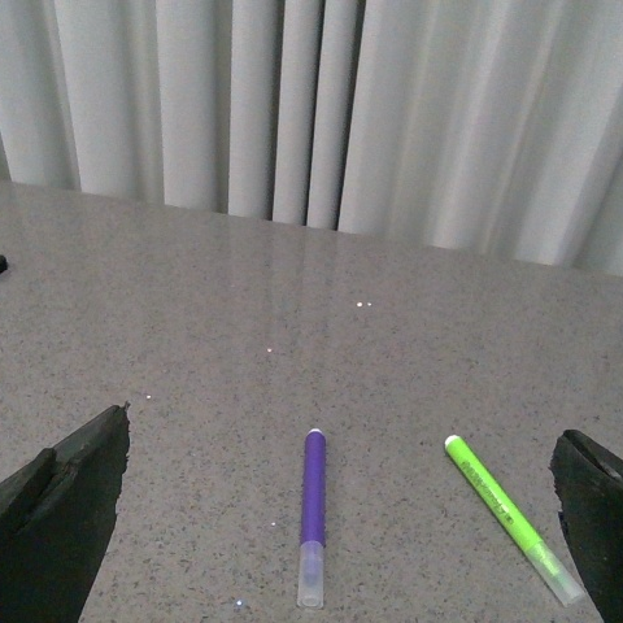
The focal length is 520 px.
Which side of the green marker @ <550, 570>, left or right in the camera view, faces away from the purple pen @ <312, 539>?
right
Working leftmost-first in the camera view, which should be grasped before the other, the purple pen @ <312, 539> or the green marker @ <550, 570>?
the purple pen
